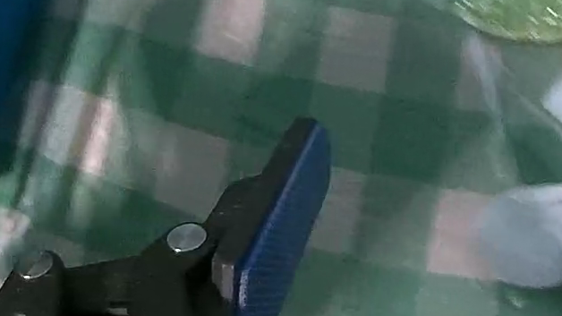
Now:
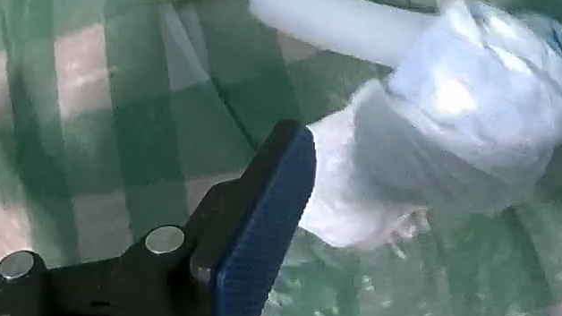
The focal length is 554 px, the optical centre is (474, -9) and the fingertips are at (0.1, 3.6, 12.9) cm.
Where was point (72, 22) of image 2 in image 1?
[358, 0]
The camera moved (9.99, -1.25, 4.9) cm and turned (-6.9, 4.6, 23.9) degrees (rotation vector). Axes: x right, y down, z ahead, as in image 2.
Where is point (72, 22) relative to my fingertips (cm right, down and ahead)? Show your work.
Match in image 1: (358, 0)
Lens distortion: too large to triangulate
Depth by eye ≈ 18.8 cm
Right of the camera ≈ -16.9 cm
Down from the camera ≈ 1.3 cm
Offset = (right, down, depth) - fingertips = (-16.9, 1.3, 18.8) - (0.1, 3.6, 12.9) = (-17.0, -2.3, 5.9) cm
Would the fingertips close on that exact spot? no
